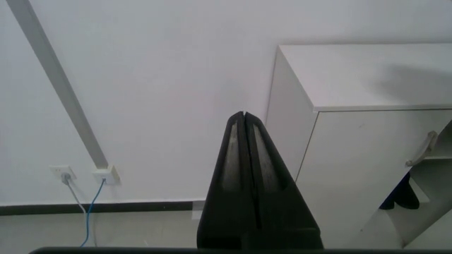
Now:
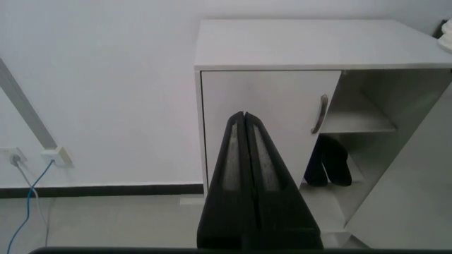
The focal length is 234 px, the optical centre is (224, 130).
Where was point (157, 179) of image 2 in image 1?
[202, 195]
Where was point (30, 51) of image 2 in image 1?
[98, 76]
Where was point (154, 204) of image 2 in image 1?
[198, 219]
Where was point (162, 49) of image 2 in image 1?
[231, 72]
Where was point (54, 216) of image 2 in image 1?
[100, 232]
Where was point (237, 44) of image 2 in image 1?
[338, 78]
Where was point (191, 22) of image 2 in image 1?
[264, 46]
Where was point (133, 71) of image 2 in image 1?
[197, 94]
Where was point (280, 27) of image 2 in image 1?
[365, 54]
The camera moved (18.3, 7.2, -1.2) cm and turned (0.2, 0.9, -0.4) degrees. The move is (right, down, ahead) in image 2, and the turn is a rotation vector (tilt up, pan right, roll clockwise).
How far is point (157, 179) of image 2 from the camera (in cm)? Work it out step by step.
Match in image 1: (202, 195)
Lens distortion: small
Corrected for the turn = (202, 195) rotated by (-0.2, -0.9, 0.4) degrees = (198, 196)
Disparity in x = 198 − 157 = 41 px
Pixels from centre = 198 − 224 = -26 px
Depth = (focal length × move right − pixels from centre × move ahead) / disparity = (234 × 18.3 − (-26) × (-1.2)) / 41 = (4282.2 − 31.2) / 41 = 4251 / 41 = 103.7 cm
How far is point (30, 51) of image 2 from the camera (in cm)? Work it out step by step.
Match in image 1: (98, 76)
Lens distortion: small
Corrected for the turn = (98, 76) rotated by (-0.2, -0.9, 0.4) degrees = (94, 75)
Disparity in x = 94 − 30 = 64 px
Pixels from centre = 94 − 224 = -130 px
Depth = (focal length × move right − pixels from centre × move ahead) / disparity = (234 × 18.3 − (-130) × (-1.2)) / 64 = (4282.2 − 156) / 64 = 4126.2 / 64 = 64.5 cm
